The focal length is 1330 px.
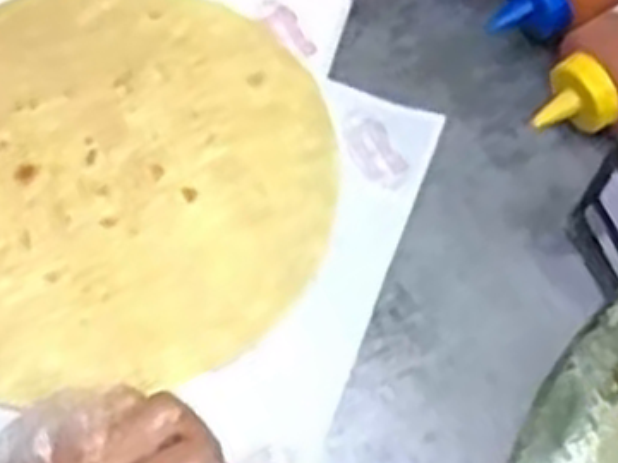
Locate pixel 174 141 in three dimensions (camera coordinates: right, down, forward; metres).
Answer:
(-0.070, -0.047, 0.691)

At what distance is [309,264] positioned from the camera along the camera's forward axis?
65.5cm

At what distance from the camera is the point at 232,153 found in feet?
2.26

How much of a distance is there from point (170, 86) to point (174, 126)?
0.03 meters

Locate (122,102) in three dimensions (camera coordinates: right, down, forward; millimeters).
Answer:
(-99, -69, 702)

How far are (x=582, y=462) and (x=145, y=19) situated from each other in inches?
15.46

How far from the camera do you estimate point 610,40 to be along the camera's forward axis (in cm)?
67.0

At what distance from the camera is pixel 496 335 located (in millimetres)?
636

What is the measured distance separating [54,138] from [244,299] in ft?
0.45

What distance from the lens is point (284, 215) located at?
670mm

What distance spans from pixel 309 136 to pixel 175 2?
0.12 meters

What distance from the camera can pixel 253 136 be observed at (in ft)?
2.28

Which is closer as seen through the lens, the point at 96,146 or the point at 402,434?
the point at 402,434

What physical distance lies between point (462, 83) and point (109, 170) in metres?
0.20

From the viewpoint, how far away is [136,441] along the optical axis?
576mm

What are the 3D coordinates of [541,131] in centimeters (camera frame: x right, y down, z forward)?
(12.1, -5.2, 68.9)

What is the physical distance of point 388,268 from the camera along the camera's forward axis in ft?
2.16

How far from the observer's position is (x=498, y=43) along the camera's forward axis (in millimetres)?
731

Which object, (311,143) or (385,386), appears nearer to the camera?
(385,386)

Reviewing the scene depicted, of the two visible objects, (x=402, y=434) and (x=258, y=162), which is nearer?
(x=402, y=434)

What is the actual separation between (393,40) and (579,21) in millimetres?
104
